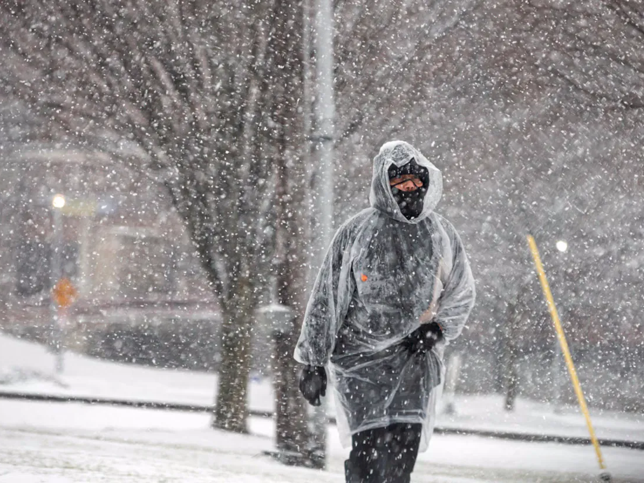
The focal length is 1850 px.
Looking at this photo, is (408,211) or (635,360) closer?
(408,211)

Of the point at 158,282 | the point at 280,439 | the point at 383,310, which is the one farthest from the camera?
the point at 158,282

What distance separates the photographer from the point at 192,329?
65246mm

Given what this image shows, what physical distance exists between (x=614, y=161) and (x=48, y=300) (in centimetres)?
4224

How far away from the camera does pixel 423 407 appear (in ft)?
24.6

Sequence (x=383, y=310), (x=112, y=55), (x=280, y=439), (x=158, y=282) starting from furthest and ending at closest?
(x=158, y=282) → (x=112, y=55) → (x=280, y=439) → (x=383, y=310)

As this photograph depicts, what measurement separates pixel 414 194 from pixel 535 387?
43389 mm

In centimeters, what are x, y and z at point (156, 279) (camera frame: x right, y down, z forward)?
(-655, 149, 7318)

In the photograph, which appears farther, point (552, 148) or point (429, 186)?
point (552, 148)

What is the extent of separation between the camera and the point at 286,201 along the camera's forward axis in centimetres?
1775

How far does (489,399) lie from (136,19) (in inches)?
1072

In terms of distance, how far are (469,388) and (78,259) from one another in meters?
30.9

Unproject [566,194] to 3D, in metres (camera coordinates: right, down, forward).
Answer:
(4.85, -0.93, 36.69)

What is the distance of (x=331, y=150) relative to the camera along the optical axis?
15.5 metres

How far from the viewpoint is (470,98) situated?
78.5ft

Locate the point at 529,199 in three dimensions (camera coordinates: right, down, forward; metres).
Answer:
(4.06, -0.82, 36.25)

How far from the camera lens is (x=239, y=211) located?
69.6 ft

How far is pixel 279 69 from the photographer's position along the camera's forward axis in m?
18.8

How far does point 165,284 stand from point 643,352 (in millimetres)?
24360

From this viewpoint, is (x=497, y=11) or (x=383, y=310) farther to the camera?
(x=497, y=11)

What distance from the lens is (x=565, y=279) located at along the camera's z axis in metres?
44.1

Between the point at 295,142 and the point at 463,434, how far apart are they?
43.2 feet

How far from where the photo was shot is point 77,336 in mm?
65743
